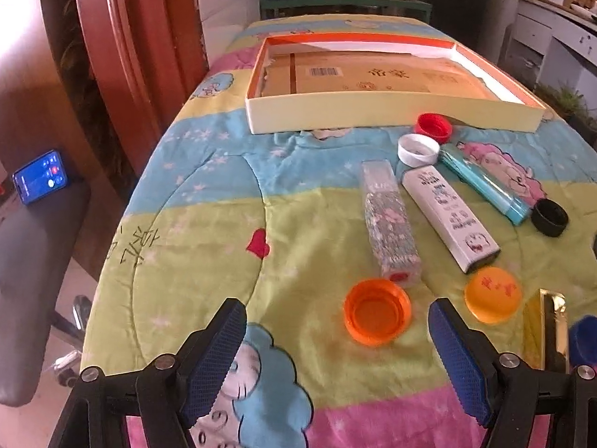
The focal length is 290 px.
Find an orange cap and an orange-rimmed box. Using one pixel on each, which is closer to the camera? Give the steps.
Orange cap: at (377, 308), depth ≈ 13.2 cm
Orange-rimmed box: at (309, 80), depth ≈ 28.6 cm
Compare the depths: 13.2 < 28.6
Closer to the camera: orange cap
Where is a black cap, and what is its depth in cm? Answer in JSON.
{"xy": [549, 217], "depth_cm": 16.9}
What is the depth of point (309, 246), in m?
0.156
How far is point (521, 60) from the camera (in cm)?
128.2
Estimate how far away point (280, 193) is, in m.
0.181
